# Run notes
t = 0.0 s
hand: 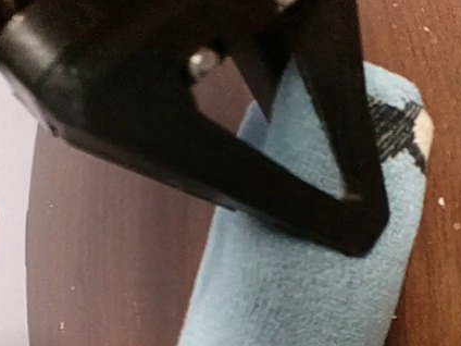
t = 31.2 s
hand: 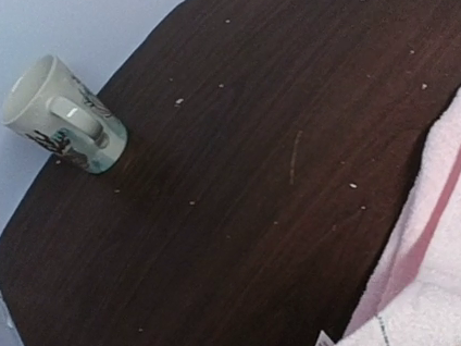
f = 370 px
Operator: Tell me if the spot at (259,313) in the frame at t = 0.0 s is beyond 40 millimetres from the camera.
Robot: yes
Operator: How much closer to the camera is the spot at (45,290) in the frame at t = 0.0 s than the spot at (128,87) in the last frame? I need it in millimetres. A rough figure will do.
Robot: 117 millimetres
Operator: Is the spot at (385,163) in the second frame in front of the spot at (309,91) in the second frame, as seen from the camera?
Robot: yes
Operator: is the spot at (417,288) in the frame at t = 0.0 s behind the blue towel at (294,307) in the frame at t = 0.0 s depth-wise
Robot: yes
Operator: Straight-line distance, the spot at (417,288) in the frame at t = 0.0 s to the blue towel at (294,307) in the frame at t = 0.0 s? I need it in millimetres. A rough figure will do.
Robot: 53 millimetres
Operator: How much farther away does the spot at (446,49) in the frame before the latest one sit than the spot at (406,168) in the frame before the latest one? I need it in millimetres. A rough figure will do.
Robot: 23 millimetres
